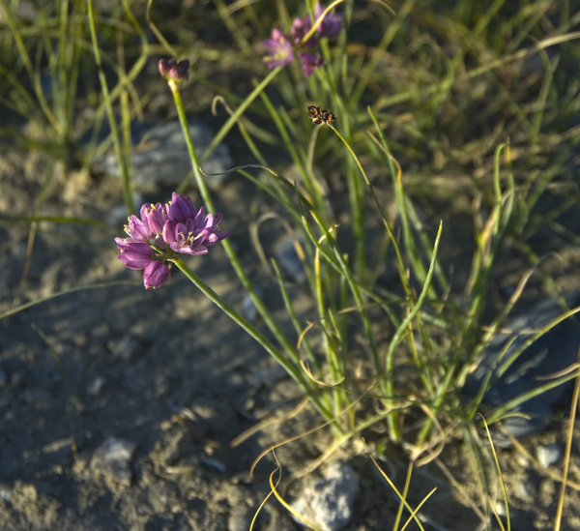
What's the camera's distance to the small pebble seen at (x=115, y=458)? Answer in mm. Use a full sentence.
The camera is separated from the small pebble seen at (x=115, y=458) by 307 mm.
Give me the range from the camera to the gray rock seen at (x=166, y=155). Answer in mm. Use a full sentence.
Measured from the camera, the gray rock seen at (x=166, y=155) is 375 mm away.
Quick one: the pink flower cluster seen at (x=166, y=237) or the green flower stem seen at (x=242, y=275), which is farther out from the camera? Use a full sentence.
Out of the green flower stem seen at (x=242, y=275) and the pink flower cluster seen at (x=166, y=237), the one further from the camera is the green flower stem.
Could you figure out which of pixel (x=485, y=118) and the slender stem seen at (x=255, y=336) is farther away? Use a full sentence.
Ranking pixel (x=485, y=118) and the slender stem seen at (x=255, y=336) by depth, the farther comes out as pixel (x=485, y=118).
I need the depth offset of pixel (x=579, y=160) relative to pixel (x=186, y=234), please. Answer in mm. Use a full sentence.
The depth of pixel (x=579, y=160) minus the depth of pixel (x=186, y=234) comes out to 132 mm.
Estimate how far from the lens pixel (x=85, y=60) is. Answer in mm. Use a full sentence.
The z-distance from the camera to pixel (x=85, y=60) is 409 mm.
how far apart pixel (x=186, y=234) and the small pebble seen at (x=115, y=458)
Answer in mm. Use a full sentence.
Taking depth into account, pixel (x=186, y=234) and the small pebble seen at (x=115, y=458) are 98 mm apart.
